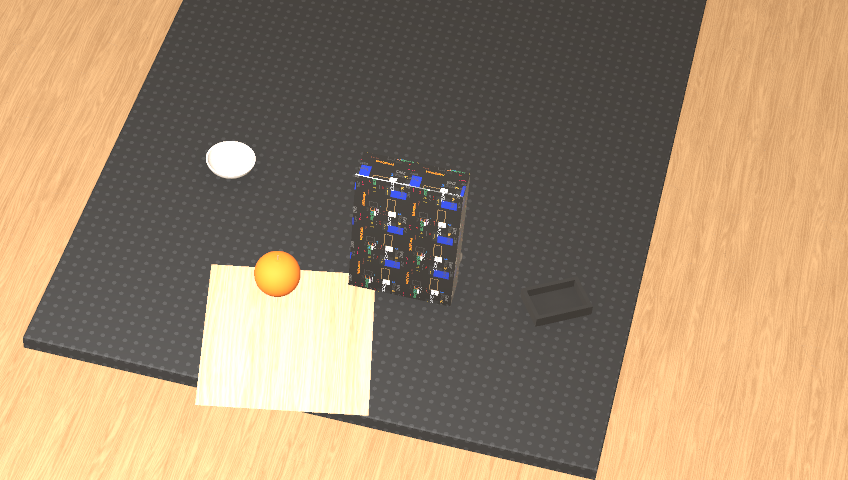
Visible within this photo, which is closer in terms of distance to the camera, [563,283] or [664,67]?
[563,283]

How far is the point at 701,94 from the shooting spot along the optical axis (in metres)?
5.342

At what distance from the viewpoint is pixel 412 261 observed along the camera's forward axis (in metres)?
3.860

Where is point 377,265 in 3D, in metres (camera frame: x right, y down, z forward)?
(-0.079, 0.043, 3.887)

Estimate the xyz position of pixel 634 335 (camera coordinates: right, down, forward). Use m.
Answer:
(0.445, 0.202, 4.826)

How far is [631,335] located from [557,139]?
0.746 meters

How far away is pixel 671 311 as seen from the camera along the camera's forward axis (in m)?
4.879

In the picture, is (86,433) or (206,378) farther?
(86,433)

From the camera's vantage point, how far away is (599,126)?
4249mm

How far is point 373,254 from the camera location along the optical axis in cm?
386.9

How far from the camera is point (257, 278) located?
387.7 centimetres

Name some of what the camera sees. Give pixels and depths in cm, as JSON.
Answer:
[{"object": "bowl", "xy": [230, 159], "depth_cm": 411.9}]

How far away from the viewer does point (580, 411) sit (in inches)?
149.14

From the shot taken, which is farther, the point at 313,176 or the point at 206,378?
the point at 313,176

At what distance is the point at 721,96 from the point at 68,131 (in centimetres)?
151.4

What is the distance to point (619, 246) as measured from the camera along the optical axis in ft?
13.276

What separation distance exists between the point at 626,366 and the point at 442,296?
3.147 feet

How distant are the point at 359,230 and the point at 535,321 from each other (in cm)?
34.3
